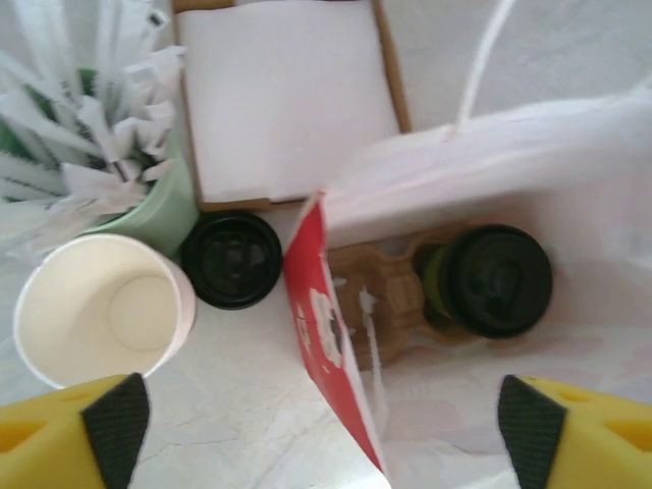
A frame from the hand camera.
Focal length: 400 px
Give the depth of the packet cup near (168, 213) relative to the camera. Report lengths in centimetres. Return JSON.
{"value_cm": 28.3}
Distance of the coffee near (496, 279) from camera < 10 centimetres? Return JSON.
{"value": false}
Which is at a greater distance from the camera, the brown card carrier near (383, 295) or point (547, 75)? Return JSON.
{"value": "point (547, 75)"}
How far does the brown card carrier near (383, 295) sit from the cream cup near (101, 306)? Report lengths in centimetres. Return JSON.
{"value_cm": 23.3}
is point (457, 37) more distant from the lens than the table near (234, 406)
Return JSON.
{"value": true}
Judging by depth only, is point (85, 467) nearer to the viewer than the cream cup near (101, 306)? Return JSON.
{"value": true}
